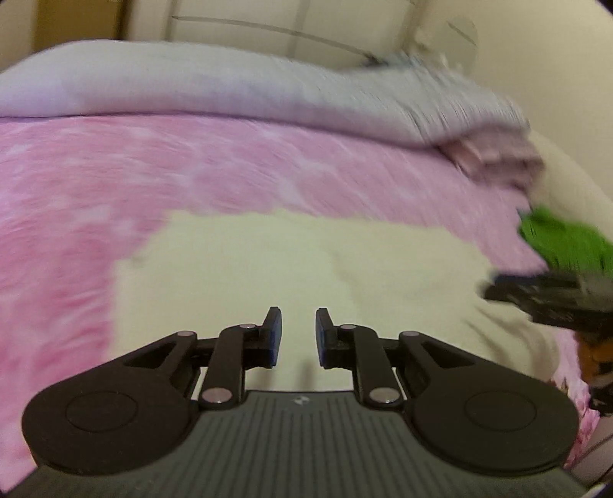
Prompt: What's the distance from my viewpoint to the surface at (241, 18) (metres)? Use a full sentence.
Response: The surface at (241, 18) sits 1.318 m from the camera.

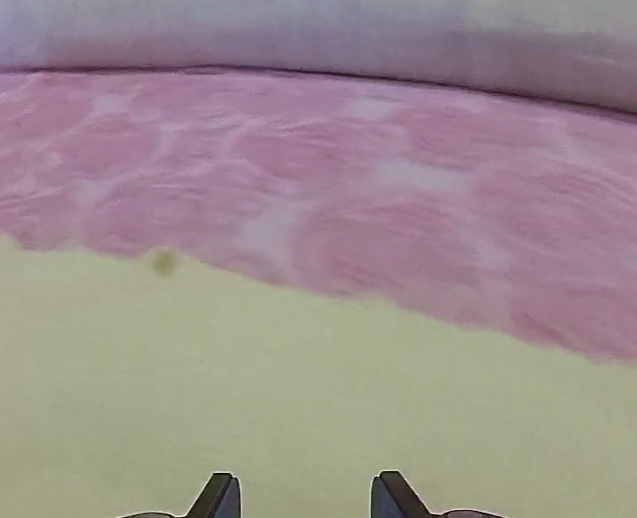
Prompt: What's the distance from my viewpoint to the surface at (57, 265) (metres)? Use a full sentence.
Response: The surface at (57, 265) sits 0.357 m from the camera.

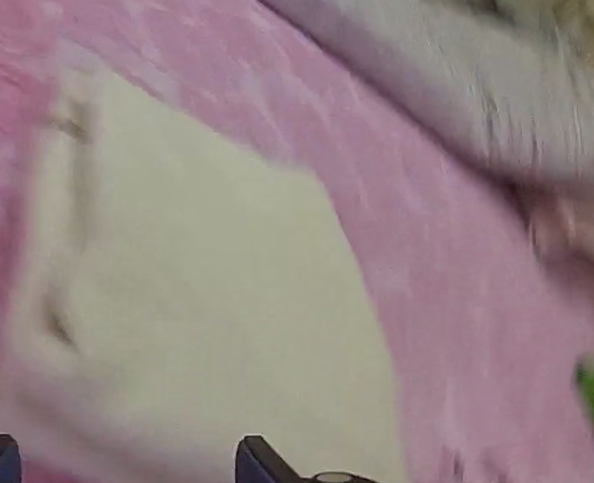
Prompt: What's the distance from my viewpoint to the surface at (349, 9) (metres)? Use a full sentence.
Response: The surface at (349, 9) sits 0.916 m from the camera.

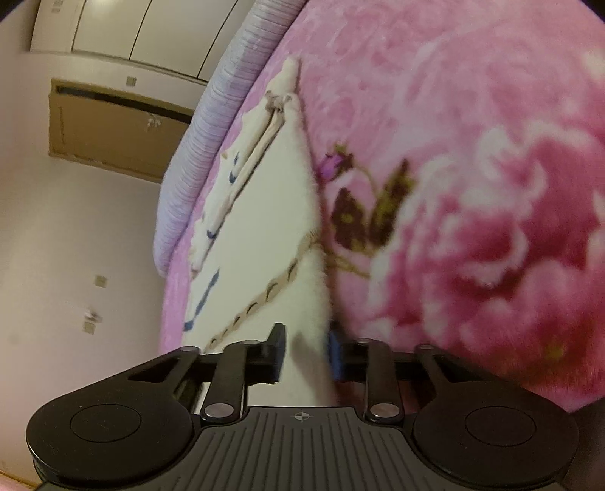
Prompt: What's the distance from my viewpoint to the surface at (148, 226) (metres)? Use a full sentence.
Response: The surface at (148, 226) sits 2.191 m from the camera.

